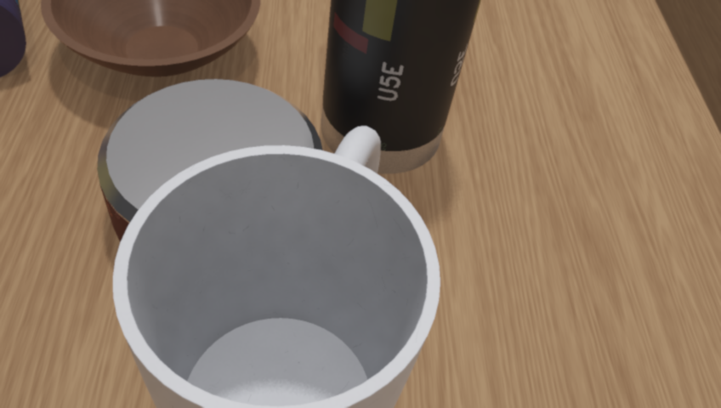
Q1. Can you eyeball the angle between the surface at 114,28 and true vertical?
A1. 50 deg

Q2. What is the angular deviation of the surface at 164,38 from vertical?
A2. 90 deg

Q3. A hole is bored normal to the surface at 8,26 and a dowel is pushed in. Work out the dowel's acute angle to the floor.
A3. 0 deg

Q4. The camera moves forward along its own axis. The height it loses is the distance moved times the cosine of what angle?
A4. 39 deg

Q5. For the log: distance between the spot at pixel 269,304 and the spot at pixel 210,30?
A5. 16.5cm

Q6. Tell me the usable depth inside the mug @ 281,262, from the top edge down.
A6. 8.5cm

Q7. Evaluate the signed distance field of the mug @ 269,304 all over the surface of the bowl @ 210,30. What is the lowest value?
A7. 9.5cm

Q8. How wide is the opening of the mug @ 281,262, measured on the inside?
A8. 7.0cm

